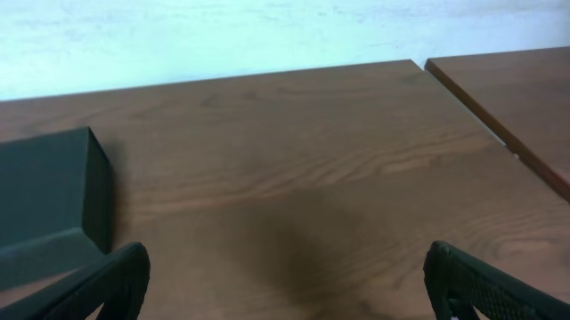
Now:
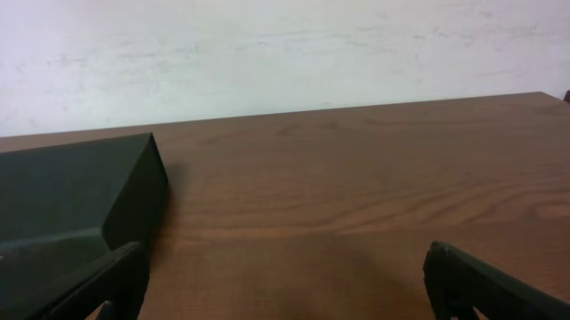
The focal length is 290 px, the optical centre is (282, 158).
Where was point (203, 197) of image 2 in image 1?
[146, 176]
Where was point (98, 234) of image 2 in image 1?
[80, 232]
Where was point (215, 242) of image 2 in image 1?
[165, 214]
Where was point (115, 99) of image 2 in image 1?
[18, 68]
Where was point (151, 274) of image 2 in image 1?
[120, 245]
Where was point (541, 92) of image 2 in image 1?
[410, 59]
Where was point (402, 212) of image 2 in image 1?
[299, 177]
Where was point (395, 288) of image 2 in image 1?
[292, 232]
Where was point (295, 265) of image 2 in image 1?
[227, 225]
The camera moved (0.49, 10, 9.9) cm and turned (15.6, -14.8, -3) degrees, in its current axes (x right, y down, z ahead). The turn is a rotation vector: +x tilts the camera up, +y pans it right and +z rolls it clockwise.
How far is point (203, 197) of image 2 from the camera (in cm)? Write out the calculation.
Match in image 1: (146, 176)
Lens distortion: small
With the camera's turn undone = (146, 176) rotated by (-15.6, 14.8, 3) degrees = (222, 249)
Shift in y = 249 − 197 = 52 px
Pixels from centre = 249 − 158 = 91 px
Depth = (focal length × move down − pixels from centre × move ahead) / shift = (290 × 10 − 91 × 9.9) / 52 = (2900 − 900.9) / 52 = 1999.1 / 52 = 38.4 cm
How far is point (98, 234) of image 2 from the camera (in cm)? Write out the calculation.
Match in image 1: (80, 232)
Lens distortion: small
With the camera's turn undone = (80, 232) rotated by (-15.6, 14.8, 3) degrees = (157, 299)
Shift in y = 299 − 234 = 65 px
Pixels from centre = 299 − 158 = 141 px
Depth = (focal length × move down − pixels from centre × move ahead) / shift = (290 × 10 − 141 × 9.9) / 65 = (2900 − 1395.9) / 65 = 1504.1 / 65 = 23.1 cm
